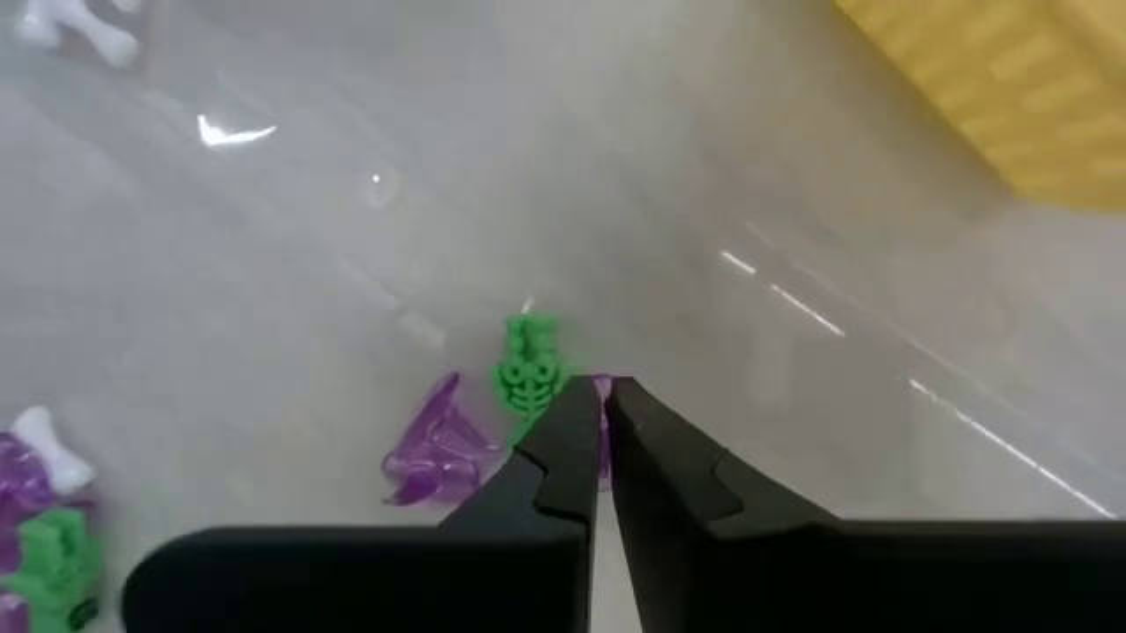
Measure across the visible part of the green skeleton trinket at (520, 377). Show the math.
True span ≈ 1.6 cm
Endpoints: (496, 383), (565, 369)
Span in the image = √((565 − 496)² + (383 − 369)²) = 70 px
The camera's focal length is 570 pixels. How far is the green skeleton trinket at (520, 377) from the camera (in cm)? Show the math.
Distance from the camera = focal length × true span ÷ span in the image = 570 × 1.6 ÷ 70 = 13.0 cm
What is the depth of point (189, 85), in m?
0.145
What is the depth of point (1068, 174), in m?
0.091
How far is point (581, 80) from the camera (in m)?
0.131
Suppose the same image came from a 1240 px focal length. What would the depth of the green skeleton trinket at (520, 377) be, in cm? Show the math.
Distance from the camera = focal length × true span ÷ span in the image = 1240 × 1.6 ÷ 70 = 28.3 cm
